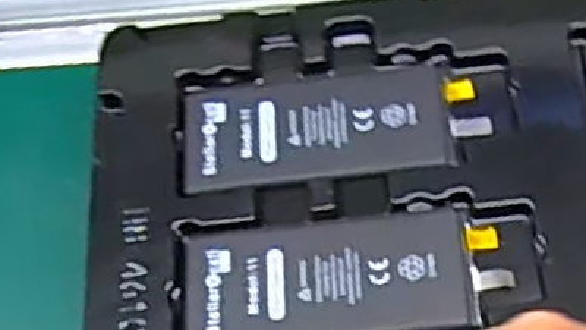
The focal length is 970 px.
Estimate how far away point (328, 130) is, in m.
0.358
